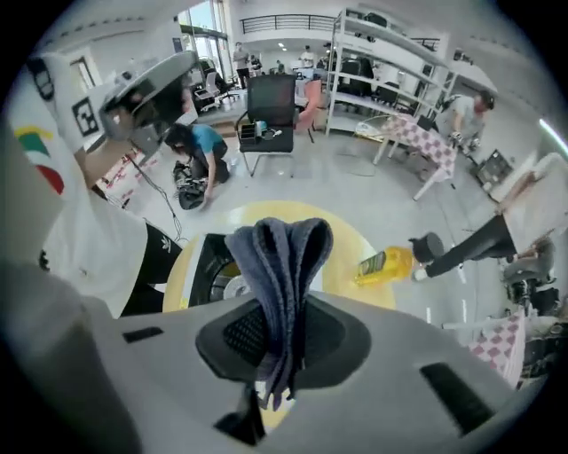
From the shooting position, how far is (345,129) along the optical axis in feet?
5.92

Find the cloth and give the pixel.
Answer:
(280,253)

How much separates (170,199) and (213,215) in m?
0.78

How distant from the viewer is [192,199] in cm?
127.5

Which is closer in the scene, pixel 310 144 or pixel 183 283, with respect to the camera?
pixel 183 283

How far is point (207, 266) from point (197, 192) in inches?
53.76

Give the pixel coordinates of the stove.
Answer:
(216, 266)

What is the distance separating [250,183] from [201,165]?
59.4cm

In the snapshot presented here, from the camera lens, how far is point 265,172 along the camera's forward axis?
1.51 metres

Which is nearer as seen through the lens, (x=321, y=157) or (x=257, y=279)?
(x=257, y=279)

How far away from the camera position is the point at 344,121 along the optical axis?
189.6cm

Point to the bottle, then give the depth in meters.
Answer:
(383, 264), 0.179 meters

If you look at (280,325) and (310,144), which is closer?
(280,325)

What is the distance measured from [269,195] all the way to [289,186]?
0.24 meters

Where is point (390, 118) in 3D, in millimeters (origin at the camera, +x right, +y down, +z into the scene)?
(1200, -1206, 1043)

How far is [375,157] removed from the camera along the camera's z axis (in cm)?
153.1

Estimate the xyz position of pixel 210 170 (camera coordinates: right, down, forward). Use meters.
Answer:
(-0.745, -0.528, 1.178)

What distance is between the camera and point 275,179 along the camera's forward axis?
1.45m

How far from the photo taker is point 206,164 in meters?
1.21

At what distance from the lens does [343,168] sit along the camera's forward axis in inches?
60.56
